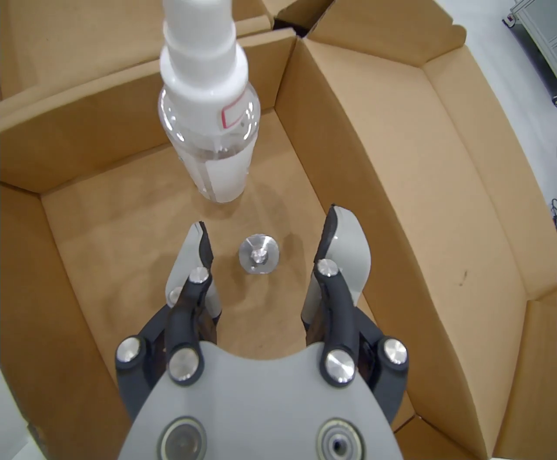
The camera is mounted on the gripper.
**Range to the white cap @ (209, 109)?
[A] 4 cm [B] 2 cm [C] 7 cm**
C

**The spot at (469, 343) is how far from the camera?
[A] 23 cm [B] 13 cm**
B

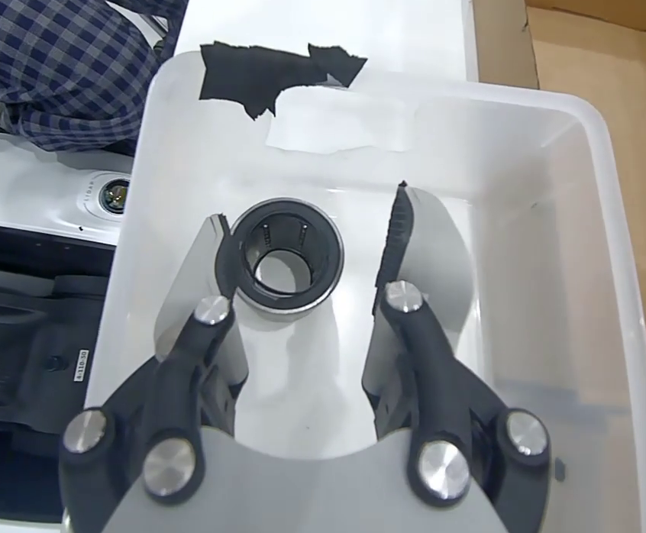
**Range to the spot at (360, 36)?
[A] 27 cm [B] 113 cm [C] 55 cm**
A

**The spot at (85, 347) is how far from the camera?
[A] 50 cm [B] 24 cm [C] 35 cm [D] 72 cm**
A

